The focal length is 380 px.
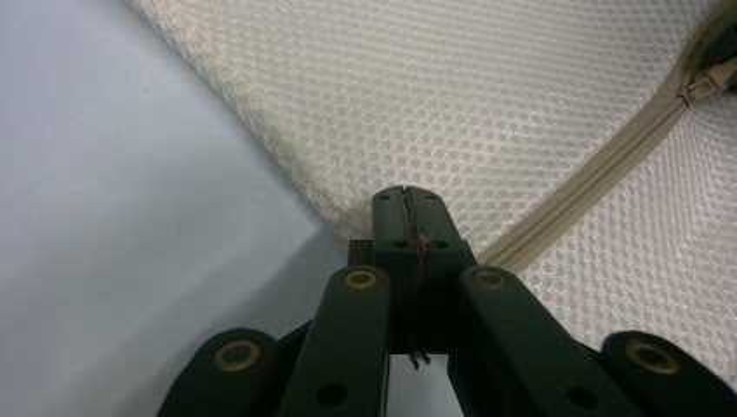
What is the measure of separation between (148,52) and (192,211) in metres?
0.055

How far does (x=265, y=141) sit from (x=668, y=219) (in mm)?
143

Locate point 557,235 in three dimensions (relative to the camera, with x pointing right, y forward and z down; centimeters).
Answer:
(5.8, 11.6, 0.8)

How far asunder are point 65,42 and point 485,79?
137 mm

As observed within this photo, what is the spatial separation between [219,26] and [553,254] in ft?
0.414

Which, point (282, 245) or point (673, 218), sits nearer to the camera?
point (282, 245)

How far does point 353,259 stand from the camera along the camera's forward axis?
0.081 meters

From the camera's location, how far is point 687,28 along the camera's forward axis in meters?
0.162

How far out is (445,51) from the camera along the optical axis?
13.8 cm

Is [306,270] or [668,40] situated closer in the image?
[306,270]

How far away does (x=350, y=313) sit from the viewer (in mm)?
61

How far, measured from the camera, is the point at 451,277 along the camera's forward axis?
0.245 feet

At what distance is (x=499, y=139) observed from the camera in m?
0.128

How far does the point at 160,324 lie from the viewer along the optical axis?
9.7cm

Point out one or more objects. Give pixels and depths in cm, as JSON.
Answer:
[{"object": "slider", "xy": [706, 82], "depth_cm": 15.6}, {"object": "zipper", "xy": [600, 164], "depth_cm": 13.5}]

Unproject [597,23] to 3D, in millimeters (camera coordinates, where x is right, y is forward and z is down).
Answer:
(96, 157, -78)

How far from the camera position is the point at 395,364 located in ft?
0.342

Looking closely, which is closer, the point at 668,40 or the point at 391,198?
the point at 391,198
